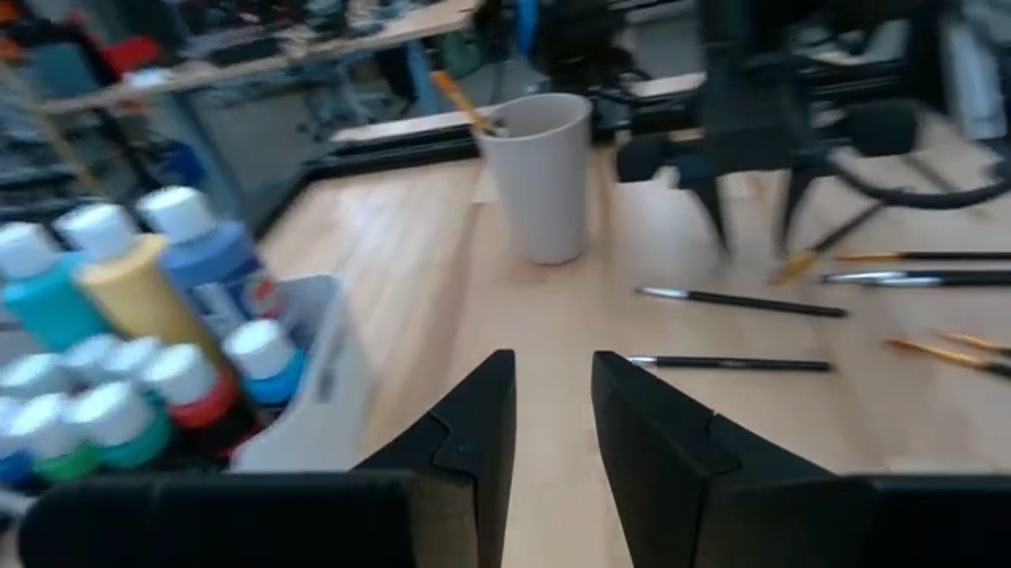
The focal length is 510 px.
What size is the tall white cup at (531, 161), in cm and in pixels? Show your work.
True size ≈ 13.0 cm
Endpoints: (529, 257), (534, 95)
Size in the image = √((534 - 529)² + (257 - 95)²) = 162 px
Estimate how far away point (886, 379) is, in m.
0.29
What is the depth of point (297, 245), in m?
0.56
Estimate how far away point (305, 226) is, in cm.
59.5
